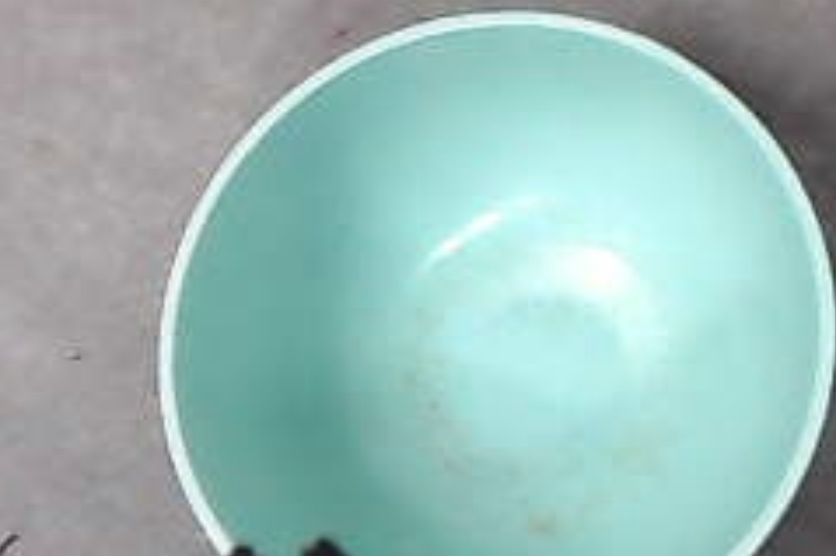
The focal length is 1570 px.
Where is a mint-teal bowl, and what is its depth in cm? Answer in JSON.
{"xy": [501, 312], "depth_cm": 32.8}
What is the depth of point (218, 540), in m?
0.28
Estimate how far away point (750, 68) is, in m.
0.33
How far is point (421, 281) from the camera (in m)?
0.33
